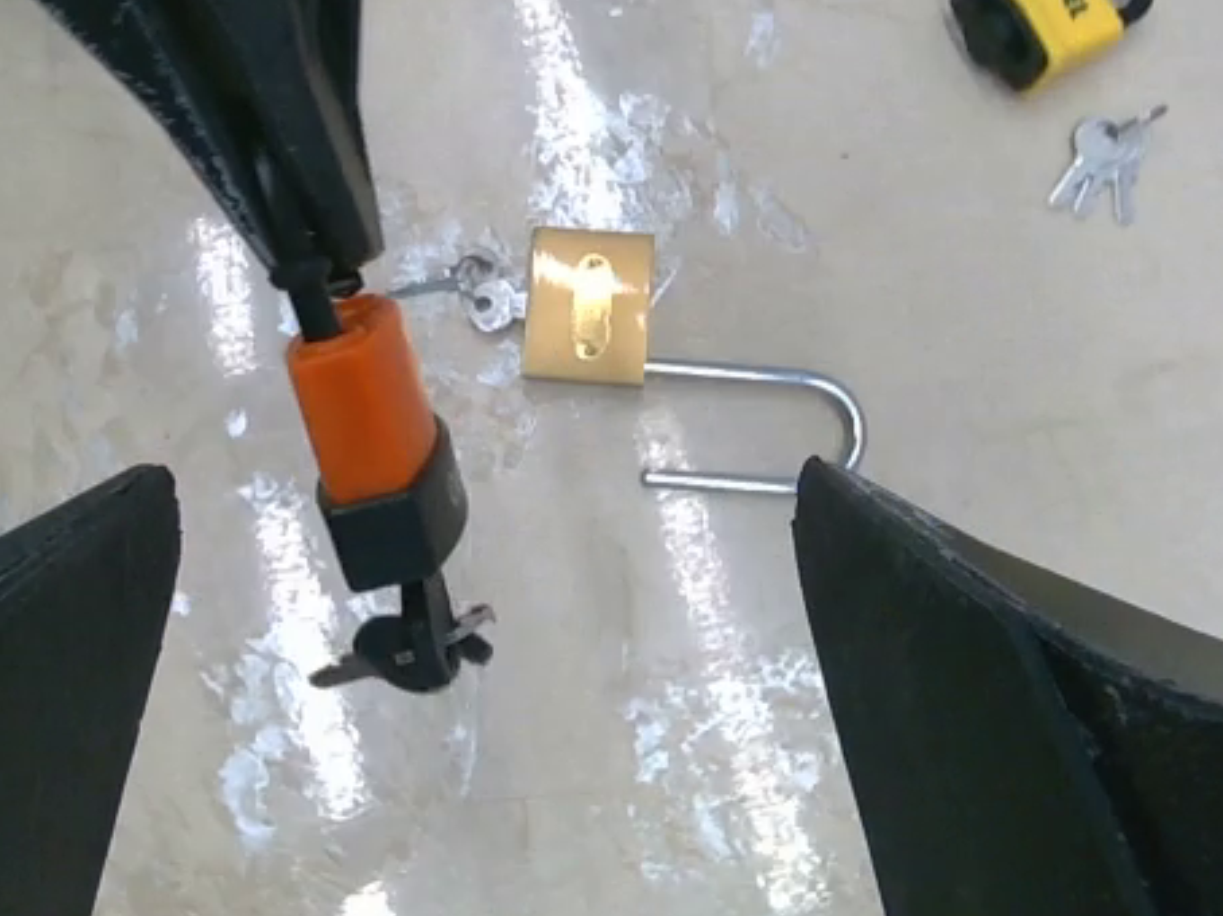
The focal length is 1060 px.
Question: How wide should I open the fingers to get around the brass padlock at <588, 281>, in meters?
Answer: 0.043 meters.

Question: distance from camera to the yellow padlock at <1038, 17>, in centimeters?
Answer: 37.7 centimeters.

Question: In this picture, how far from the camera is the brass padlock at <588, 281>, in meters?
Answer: 0.390 meters.

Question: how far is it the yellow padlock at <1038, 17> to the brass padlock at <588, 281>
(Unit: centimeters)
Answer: 18.7 centimeters.

